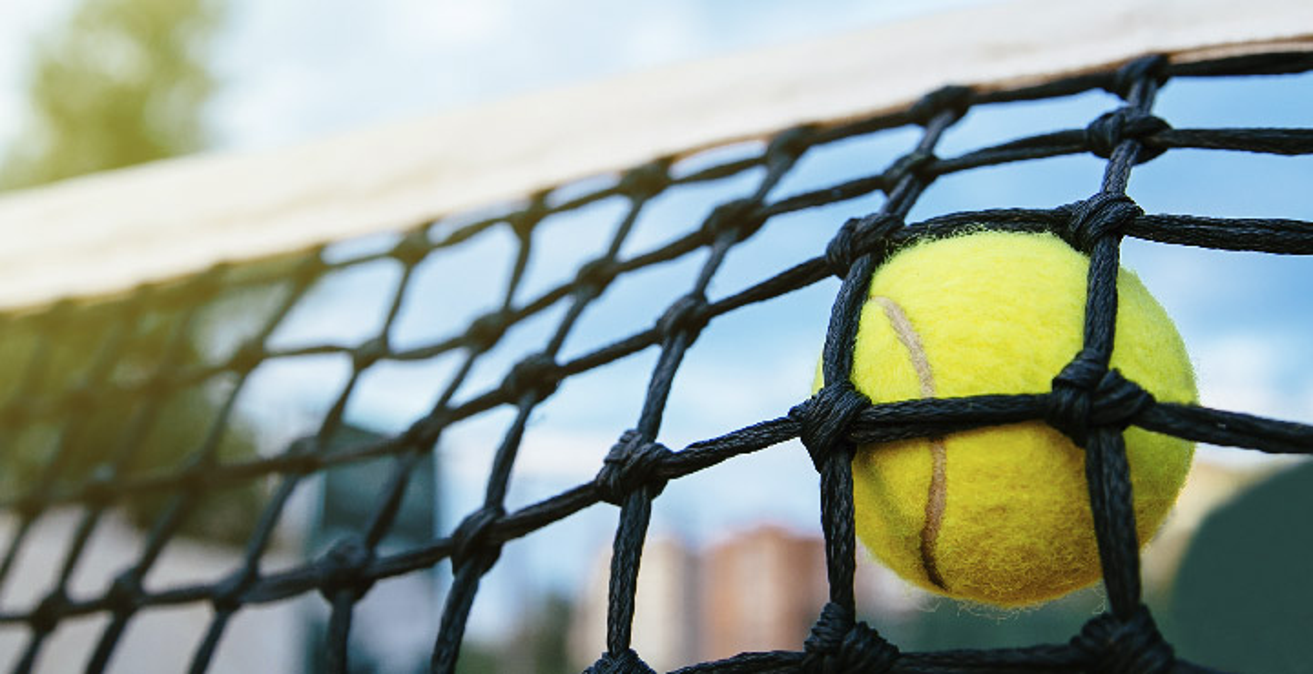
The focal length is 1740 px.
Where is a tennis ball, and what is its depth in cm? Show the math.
Pixel: (1013, 469)
Edge pixels: (998, 603), (1005, 235)
Span in the image = √((1005 − 998)² + (603 − 235)²) = 368 px
Actual span ≈ 6.7 cm
Distance = focal length × actual span ÷ span in the image = 1740 × 6.7 ÷ 368 = 31.7 cm
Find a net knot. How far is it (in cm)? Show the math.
Pixel: (1093, 398)
Edge pixels: (1049, 401), (1151, 396)
Span in the image = √((1151 − 1049)² + (401 − 396)²) = 102 px
Actual span ≈ 1.7 cm
Distance = focal length × actual span ÷ span in the image = 1740 × 1.7 ÷ 102 = 29.0 cm
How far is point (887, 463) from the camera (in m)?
0.31
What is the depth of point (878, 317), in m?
0.33
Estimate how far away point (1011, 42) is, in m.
0.41
